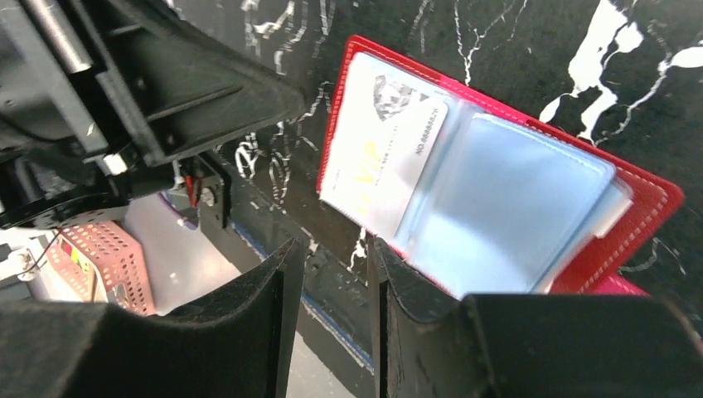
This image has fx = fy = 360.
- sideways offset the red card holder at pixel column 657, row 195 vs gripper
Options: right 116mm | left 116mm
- right 116mm
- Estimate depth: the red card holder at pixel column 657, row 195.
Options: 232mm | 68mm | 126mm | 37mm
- 126mm
